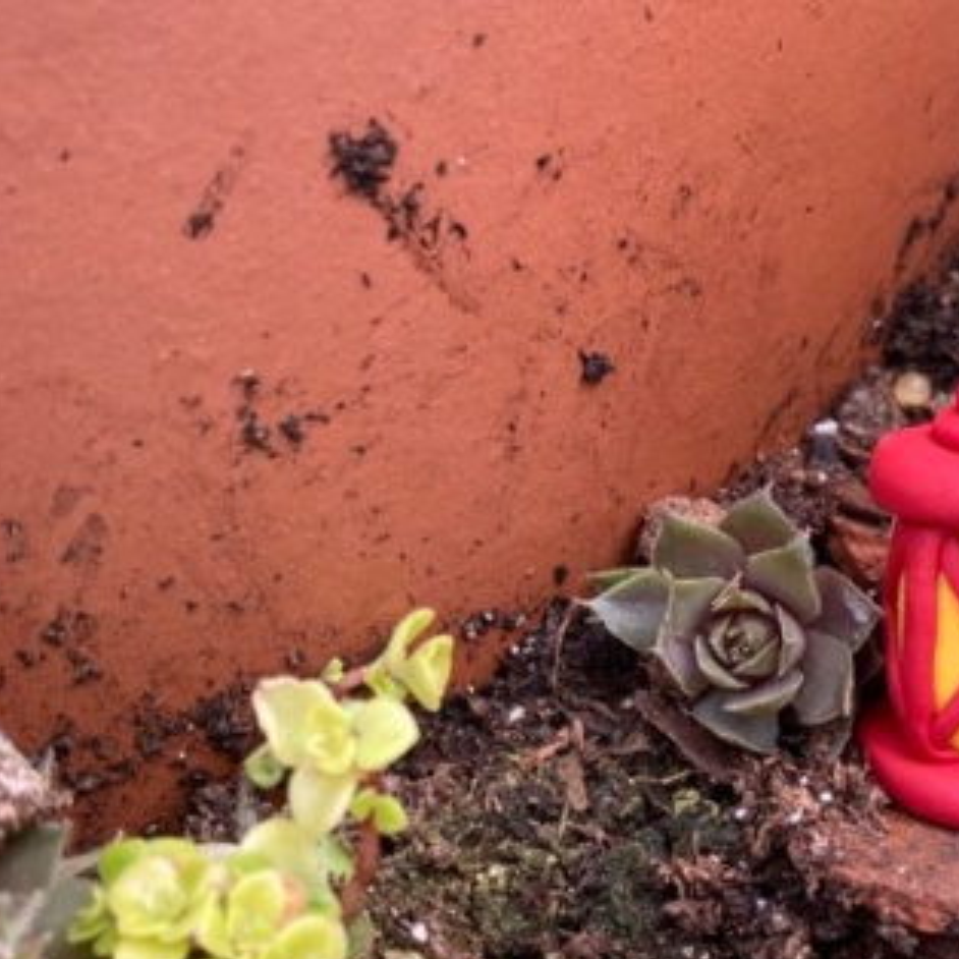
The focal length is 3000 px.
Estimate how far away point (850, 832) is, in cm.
26.9
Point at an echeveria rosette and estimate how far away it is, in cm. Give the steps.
Position in the image: (743, 621)
Edges: (624, 569), (850, 688)
Size in the image = √((850 - 624)² + (688 - 569)²) = 255 px
True size ≈ 2.3 cm
Depth = focal length × true size / size in the image = 3000 × 2.3 / 255 = 27.1 cm
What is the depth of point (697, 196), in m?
0.284
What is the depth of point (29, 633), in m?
0.248
